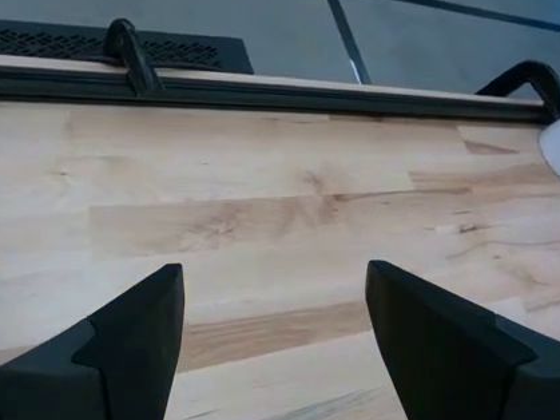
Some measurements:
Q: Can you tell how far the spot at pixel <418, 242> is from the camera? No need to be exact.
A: 0.46 meters from the camera.
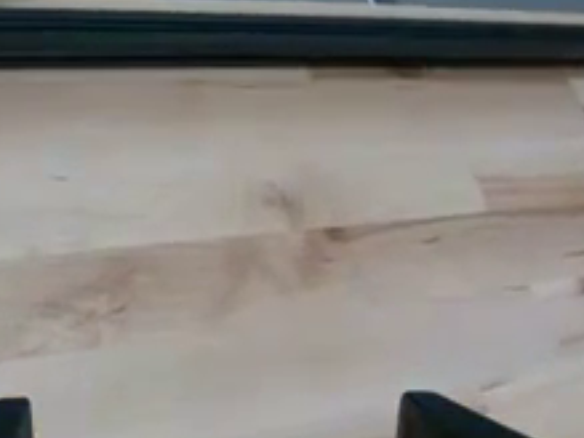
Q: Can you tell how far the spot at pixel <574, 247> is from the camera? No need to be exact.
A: 0.52 meters from the camera.
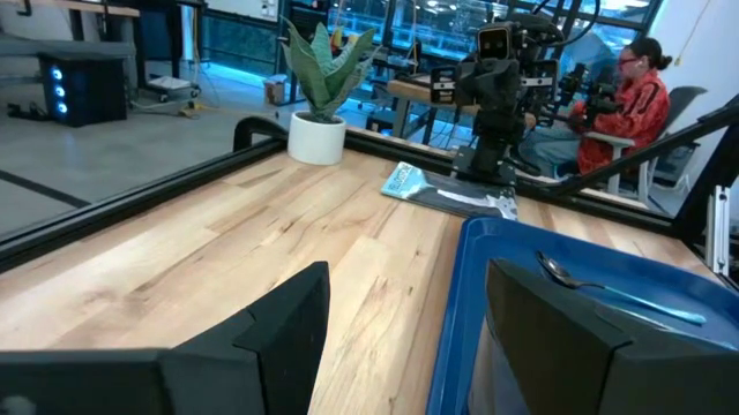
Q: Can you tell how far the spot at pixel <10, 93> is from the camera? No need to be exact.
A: 2.81 meters from the camera.
